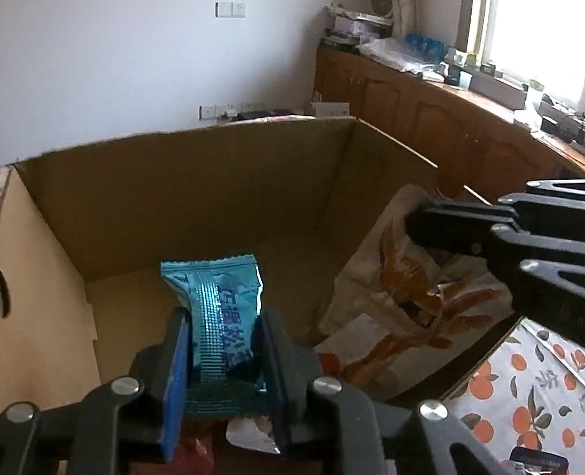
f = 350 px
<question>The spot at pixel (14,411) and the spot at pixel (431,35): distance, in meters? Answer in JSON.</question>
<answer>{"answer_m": 2.19}</answer>
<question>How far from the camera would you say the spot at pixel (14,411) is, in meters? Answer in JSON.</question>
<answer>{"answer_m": 0.05}</answer>
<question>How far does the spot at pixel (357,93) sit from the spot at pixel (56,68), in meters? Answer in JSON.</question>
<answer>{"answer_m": 1.59}</answer>
